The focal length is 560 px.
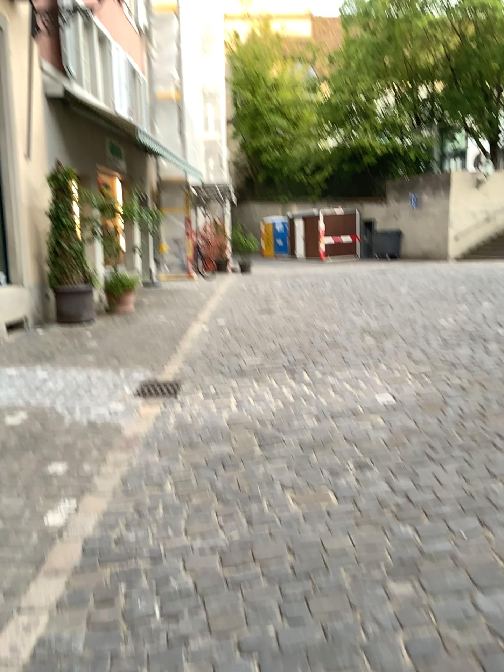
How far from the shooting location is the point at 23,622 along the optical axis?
212 cm

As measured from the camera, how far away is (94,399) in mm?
4523

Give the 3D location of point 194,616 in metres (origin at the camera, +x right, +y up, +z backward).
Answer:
(-0.22, -1.06, -2.09)

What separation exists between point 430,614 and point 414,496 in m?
0.83

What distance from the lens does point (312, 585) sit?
222 centimetres

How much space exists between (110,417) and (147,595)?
209cm

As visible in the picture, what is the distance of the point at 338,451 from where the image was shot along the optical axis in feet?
11.2

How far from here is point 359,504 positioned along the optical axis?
279 cm

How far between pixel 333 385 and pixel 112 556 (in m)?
2.64

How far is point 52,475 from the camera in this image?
10.7 ft

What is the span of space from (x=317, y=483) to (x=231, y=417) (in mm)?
1244

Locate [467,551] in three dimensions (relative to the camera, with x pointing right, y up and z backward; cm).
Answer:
(90, -91, -235)

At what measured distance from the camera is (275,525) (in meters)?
2.66

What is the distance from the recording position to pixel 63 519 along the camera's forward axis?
2.80 metres

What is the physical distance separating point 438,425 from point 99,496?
7.11ft

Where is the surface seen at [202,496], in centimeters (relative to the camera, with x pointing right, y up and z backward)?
(-27, -87, -299)

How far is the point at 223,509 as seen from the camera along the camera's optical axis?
2.84m
